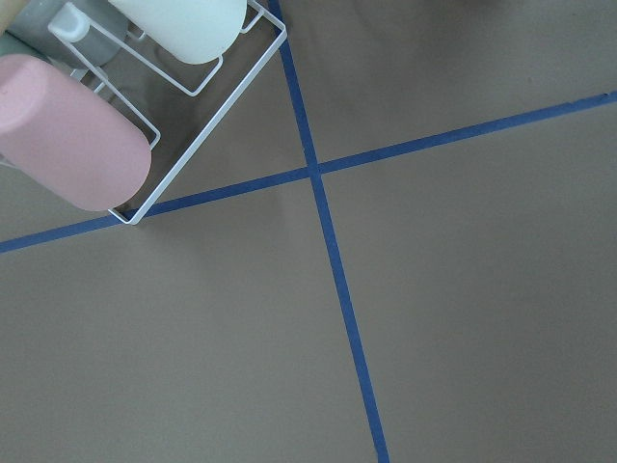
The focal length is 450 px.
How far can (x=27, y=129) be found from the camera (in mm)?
257

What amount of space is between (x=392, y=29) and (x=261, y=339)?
0.302 meters

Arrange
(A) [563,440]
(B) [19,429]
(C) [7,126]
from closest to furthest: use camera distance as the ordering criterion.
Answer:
1. (C) [7,126]
2. (A) [563,440]
3. (B) [19,429]

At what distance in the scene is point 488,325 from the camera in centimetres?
38.7

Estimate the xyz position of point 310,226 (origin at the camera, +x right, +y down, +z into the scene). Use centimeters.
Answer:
(0.2, -0.7, 40.0)

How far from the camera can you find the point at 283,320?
39.7cm

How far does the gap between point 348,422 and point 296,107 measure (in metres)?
0.282

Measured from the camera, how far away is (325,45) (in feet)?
1.340

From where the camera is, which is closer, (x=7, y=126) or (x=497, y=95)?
(x=7, y=126)

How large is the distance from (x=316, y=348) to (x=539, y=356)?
191mm

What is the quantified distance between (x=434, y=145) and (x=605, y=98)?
15.5cm

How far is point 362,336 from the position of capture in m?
0.393

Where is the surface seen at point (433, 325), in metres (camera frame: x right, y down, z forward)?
(0.108, 0.079, 0.390)

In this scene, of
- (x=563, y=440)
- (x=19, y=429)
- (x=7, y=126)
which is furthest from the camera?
(x=19, y=429)

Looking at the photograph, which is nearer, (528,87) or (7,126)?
(7,126)

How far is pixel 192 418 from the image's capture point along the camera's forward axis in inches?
15.59

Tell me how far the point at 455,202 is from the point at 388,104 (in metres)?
0.105

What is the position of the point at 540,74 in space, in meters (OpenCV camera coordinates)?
(0.205, -0.141, 0.397)

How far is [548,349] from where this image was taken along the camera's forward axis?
38.3cm

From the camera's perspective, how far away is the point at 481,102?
1.306 feet

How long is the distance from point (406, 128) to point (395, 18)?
0.102 m

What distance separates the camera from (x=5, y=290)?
411 mm
